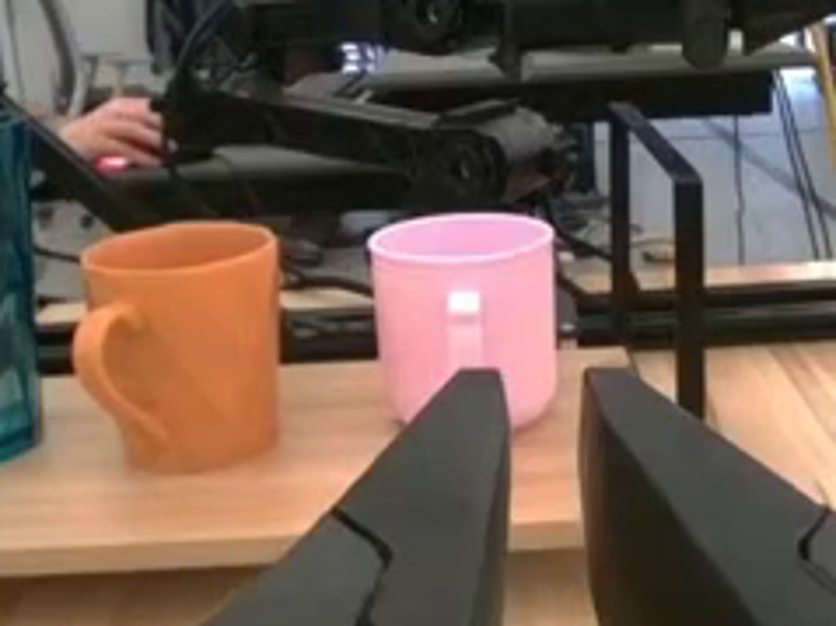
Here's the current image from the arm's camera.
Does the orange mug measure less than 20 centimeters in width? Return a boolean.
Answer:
true
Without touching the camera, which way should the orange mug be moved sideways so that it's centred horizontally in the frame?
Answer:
right
